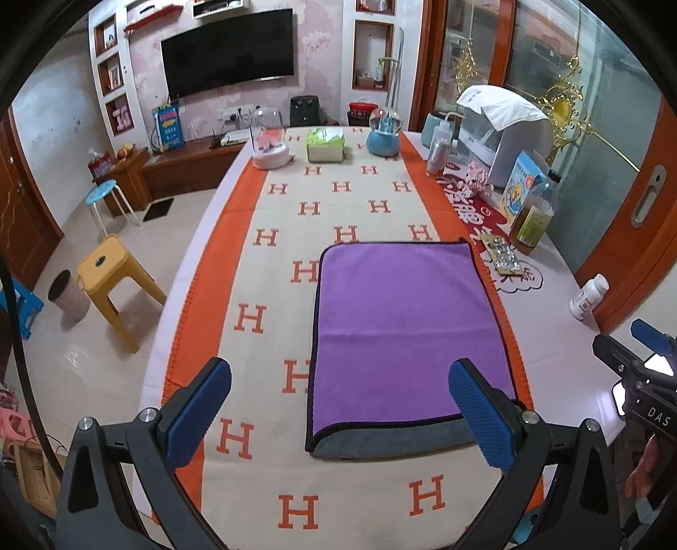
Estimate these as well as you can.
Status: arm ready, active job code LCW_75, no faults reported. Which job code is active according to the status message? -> LCW_75
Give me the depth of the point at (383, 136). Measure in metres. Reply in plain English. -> It's roughly 0.652 meters from the lens.
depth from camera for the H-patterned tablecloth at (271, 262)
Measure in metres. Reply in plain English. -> The depth is 0.431 meters.
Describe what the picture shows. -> Gripper jaws with blue pads reach over a long table, where a purple cloth with a black edge lies on a cream and orange cover, with a TV on the far wall.
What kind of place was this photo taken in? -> A room in a home
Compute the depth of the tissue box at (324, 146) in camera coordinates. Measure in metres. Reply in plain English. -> Roughly 0.623 meters from the viewpoint.
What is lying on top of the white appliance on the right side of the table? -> A white cloth
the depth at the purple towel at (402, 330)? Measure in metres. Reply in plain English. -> Maybe 0.354 meters.
